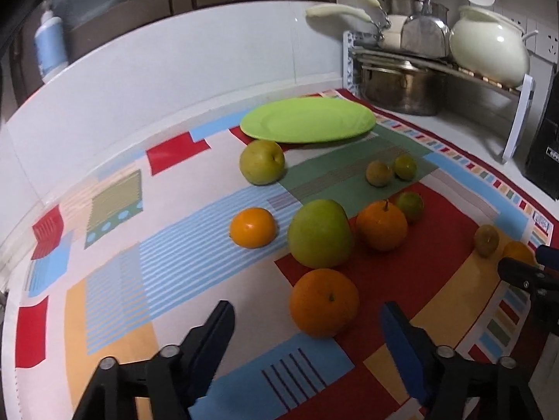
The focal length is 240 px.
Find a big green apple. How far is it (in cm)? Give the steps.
Pixel: (321, 241)
Endpoints: (288, 245), (349, 225)
Size in the image = √((349 − 288)² + (245 − 225)²) = 64 px
True size ≈ 4.2 cm
Depth = focal length × true size / size in the image = 240 × 4.2 / 64 = 15.8 cm
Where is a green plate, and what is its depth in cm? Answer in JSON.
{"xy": [297, 119], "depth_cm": 37.3}
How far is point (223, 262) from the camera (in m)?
0.187
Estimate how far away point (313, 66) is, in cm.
43.0
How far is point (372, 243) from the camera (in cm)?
17.4
